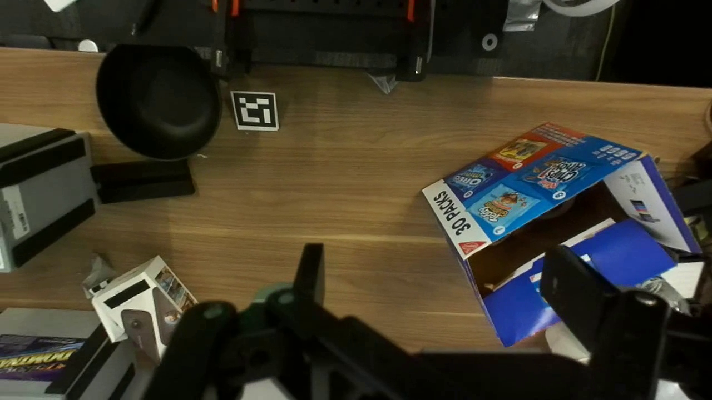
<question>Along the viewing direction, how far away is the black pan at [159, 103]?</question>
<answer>Maybe 62.9 centimetres.</answer>
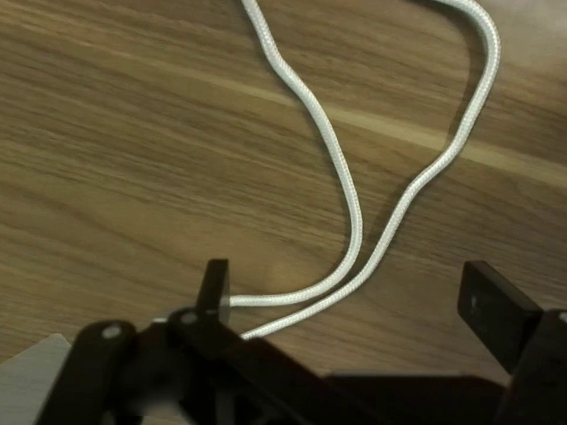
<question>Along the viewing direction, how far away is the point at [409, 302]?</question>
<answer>Maybe 27.8 centimetres.</answer>
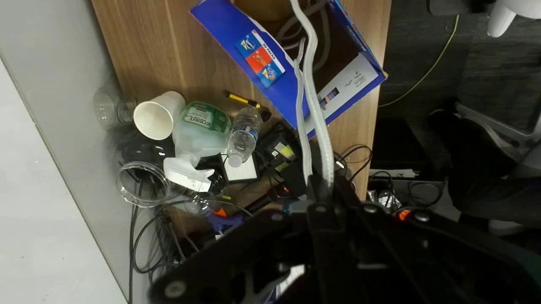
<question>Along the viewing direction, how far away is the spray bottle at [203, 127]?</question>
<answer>Maybe 66.0 centimetres.</answer>
